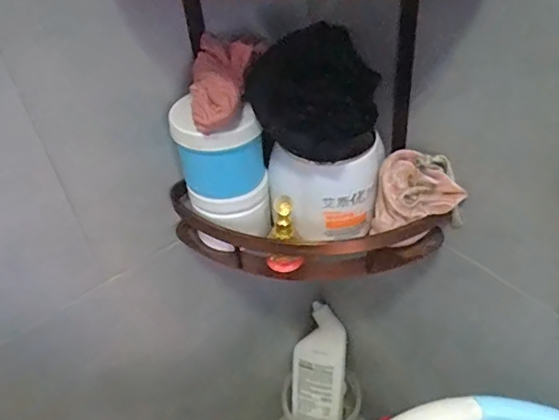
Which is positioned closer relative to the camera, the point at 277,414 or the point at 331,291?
the point at 331,291

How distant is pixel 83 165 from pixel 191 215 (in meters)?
0.12

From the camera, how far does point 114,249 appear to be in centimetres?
56.6

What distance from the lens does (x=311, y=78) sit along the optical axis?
463 mm

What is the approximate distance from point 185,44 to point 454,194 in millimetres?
293

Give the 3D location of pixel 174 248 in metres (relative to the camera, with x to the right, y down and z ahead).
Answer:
(-0.127, 0.047, 0.624)

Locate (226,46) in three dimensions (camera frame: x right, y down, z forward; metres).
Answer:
(-0.048, -0.149, 0.468)

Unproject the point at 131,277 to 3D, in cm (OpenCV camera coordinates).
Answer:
(-17.1, 7.8, 59.9)

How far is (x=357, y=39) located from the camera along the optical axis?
467 millimetres

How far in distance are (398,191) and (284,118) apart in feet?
0.41

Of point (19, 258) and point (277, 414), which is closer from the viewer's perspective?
point (19, 258)

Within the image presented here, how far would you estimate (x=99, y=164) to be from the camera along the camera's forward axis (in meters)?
0.51

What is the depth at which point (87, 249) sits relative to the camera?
0.54m

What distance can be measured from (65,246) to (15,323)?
9.5 cm

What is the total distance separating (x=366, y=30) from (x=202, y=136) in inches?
6.95

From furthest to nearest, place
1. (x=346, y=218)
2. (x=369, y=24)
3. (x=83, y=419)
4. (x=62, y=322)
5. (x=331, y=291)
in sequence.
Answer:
(x=331, y=291), (x=83, y=419), (x=62, y=322), (x=346, y=218), (x=369, y=24)

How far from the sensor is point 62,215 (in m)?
0.50

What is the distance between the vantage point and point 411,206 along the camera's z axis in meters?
0.48

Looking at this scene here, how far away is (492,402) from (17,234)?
0.47 m

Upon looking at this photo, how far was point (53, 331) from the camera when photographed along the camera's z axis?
0.56 m

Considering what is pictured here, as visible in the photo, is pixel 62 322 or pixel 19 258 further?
pixel 62 322

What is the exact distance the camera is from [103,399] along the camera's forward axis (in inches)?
26.60

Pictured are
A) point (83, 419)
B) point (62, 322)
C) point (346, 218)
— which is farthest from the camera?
point (83, 419)
